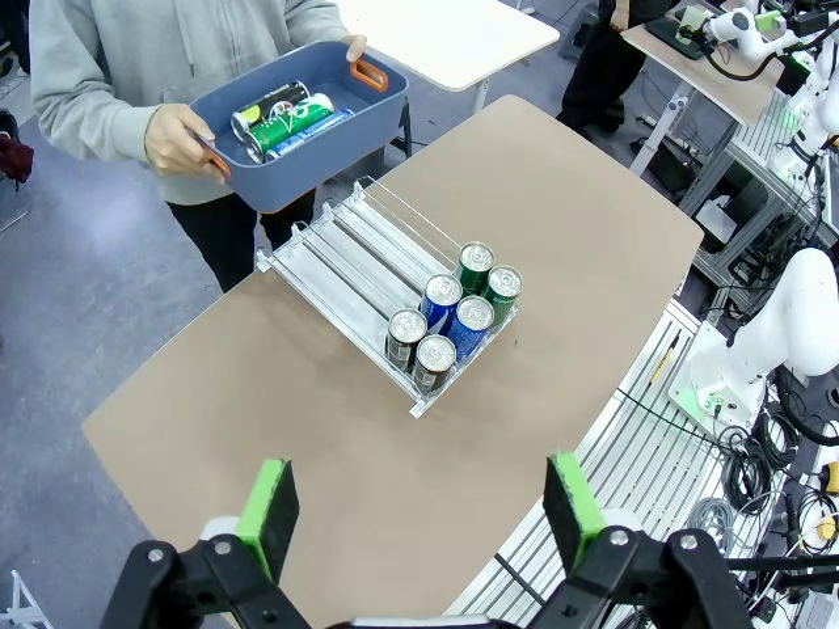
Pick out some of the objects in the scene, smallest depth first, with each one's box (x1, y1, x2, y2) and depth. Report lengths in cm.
1. green soda can: [244, 93, 334, 164]; 57.6 cm
2. blue soda can: [447, 296, 494, 360]; 62.6 cm
3. blue soda can: [265, 109, 354, 162]; 63.4 cm
4. blue soda can: [420, 274, 463, 335]; 63.5 cm
5. green soda can: [484, 266, 522, 326]; 65.1 cm
6. green soda can: [455, 241, 494, 296]; 66.9 cm
7. white can rack: [257, 178, 518, 418]; 81.2 cm

